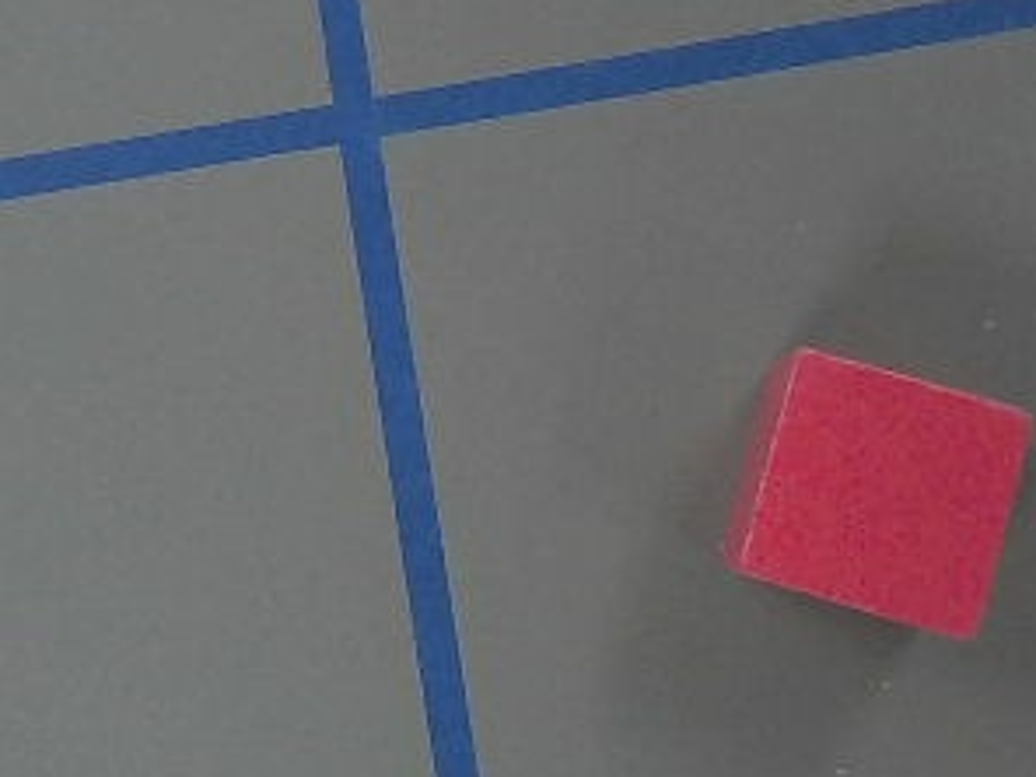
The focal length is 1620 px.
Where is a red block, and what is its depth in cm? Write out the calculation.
Location: (887, 477)
Opposite edges: (755, 457), (1004, 527)
Span in pixels = √((1004 - 755)² + (527 - 457)²) = 259 px
Physical span ≈ 5.3 cm
Depth = focal length × physical span / span in pixels = 1620 × 5.3 / 259 = 33.2 cm
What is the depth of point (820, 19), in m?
0.398
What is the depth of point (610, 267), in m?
0.396
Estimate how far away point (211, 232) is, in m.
0.400
